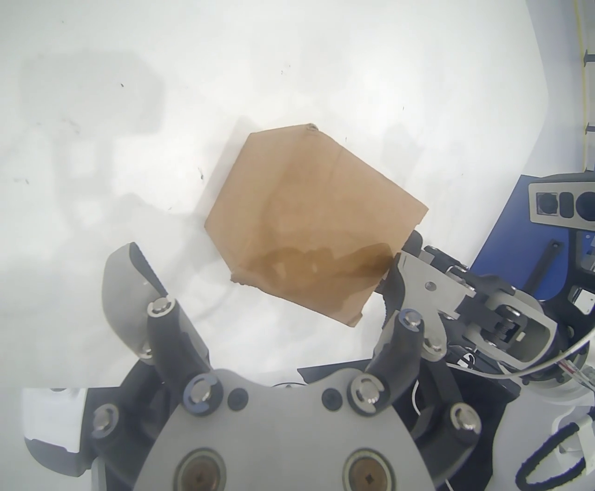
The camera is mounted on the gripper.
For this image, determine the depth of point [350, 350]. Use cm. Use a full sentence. Point [350, 350] is at a depth of 35.1 cm.
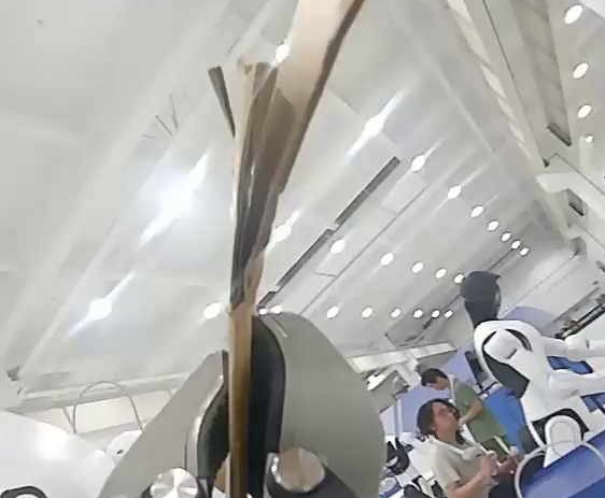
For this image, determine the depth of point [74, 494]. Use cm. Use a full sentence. Point [74, 494] is at a depth of 29.5 cm.
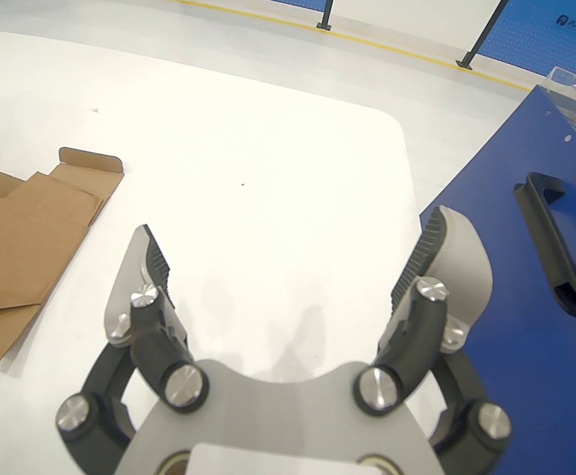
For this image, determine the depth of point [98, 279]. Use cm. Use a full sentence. Point [98, 279] is at a depth of 22.9 cm.
